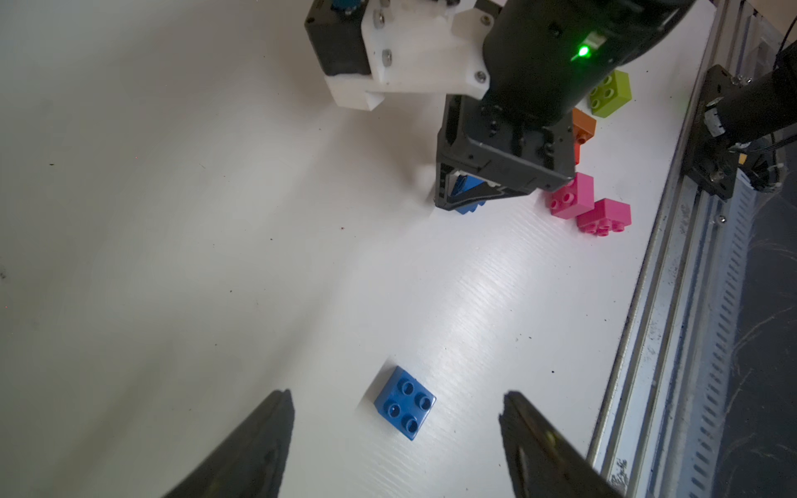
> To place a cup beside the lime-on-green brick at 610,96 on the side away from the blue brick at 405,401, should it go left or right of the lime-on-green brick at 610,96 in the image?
right
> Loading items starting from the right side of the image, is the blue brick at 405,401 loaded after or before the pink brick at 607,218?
after
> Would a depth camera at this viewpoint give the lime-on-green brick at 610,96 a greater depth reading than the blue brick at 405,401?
yes
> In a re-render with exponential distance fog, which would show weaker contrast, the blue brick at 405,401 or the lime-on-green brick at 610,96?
the lime-on-green brick
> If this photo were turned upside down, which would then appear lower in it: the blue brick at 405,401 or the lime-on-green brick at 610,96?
the lime-on-green brick
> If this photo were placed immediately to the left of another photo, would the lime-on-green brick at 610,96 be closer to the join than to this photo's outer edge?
yes
